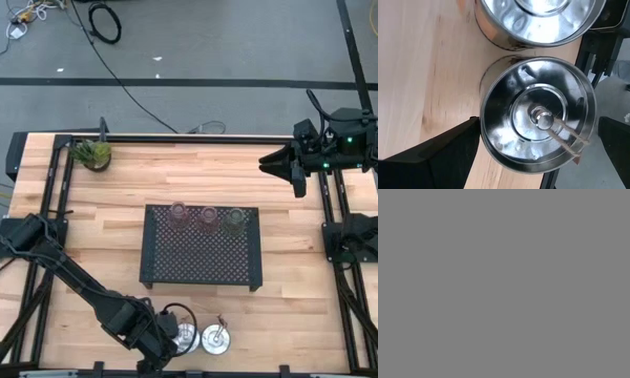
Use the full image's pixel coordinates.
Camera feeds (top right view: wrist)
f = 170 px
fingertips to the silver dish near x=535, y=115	1.1 centimeters
